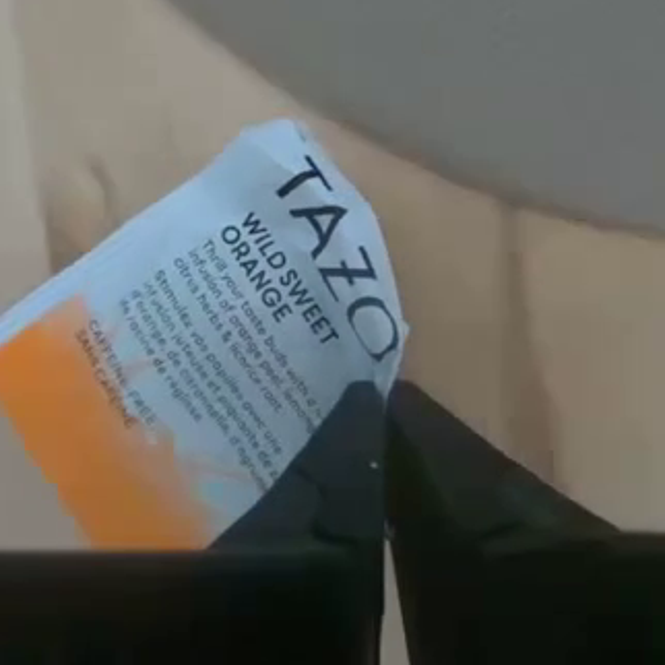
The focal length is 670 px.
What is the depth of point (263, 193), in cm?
11.7
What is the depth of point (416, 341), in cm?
13.1
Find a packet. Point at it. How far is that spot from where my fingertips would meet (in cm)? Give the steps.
Where the fingertips would meet: pixel (383, 410), depth ≈ 10.9 cm
Packet: pixel (168, 366), depth ≈ 11.9 cm
Forward = object depth − fingertip depth = 11.9 − 10.9 = 1.0 cm
Right of the fingertips ≈ -3.7 cm
Down from the fingertips ≈ -0.6 cm
Straight-line distance = √(forward² + right² + down²) = √(1.0² + (-3.7)² + (-0.6)²) = 3.9 cm
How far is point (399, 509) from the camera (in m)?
0.09
